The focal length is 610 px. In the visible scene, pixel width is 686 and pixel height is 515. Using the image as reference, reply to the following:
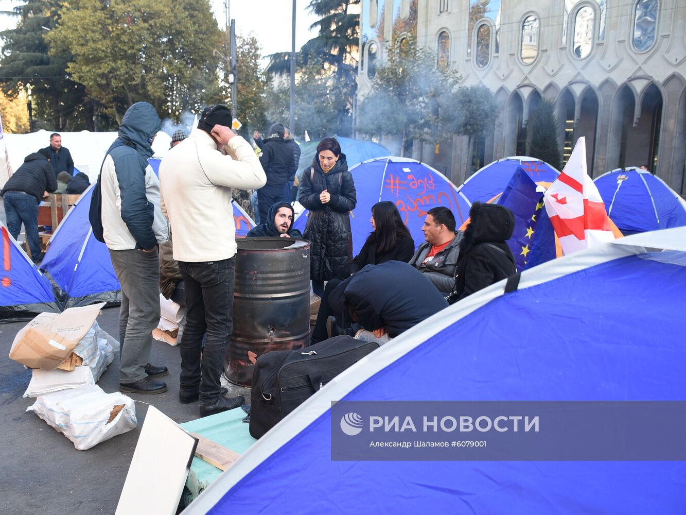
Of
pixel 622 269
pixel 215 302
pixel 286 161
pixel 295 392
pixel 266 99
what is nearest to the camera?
pixel 622 269

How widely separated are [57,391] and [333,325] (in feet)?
6.26

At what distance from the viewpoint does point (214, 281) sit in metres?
3.60

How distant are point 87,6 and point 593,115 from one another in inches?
986

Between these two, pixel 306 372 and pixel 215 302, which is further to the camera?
pixel 215 302

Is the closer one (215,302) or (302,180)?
(215,302)

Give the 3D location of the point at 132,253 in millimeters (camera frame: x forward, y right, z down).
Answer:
(4004, -1388, -29)

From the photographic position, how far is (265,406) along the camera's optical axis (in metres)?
2.90

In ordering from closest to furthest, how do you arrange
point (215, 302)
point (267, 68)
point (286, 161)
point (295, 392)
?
point (295, 392) → point (215, 302) → point (286, 161) → point (267, 68)

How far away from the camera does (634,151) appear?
765 inches

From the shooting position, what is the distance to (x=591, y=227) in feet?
17.8

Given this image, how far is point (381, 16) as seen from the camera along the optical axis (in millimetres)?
28151

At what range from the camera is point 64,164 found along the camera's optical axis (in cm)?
1072

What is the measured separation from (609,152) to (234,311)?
59.9 ft

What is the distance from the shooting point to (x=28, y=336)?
3846 millimetres

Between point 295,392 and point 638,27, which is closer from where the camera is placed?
point 295,392

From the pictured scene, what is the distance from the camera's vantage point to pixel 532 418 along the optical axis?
1.98 metres

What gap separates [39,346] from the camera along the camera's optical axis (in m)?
3.82

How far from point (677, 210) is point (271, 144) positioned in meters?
6.57

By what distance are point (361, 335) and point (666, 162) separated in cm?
1706

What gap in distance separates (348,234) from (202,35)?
30303 mm

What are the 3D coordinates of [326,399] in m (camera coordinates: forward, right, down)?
(2.02, -0.05, 0.47)

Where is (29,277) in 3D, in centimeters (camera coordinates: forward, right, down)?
(600, -311, 20)
